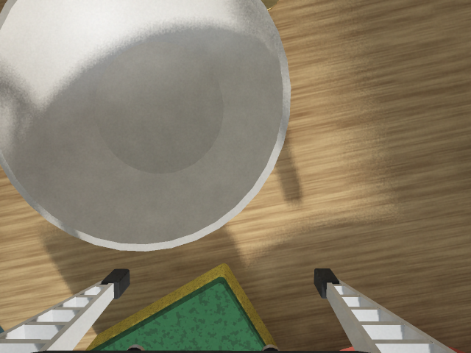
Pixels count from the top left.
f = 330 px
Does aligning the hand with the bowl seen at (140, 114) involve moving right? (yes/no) no
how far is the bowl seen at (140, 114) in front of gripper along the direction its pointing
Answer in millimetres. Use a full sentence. In the pointing direction, the distance still to close between the jaws and the bowl seen at (140, 114) is 15 mm.
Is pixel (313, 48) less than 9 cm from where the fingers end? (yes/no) no
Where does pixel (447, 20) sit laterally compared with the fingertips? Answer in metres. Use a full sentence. Centering the tool tip on pixel (447, 20) calls for a sideways translation of 0.111 m to the right.
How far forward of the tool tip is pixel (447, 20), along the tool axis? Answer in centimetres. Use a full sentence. Depth-wise, along the approach, pixel (447, 20) lies in front of the fingers by 1.5 cm.
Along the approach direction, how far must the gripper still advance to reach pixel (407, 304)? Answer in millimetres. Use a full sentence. The approach-axis offset between the TCP and pixel (407, 304) is 15 mm.
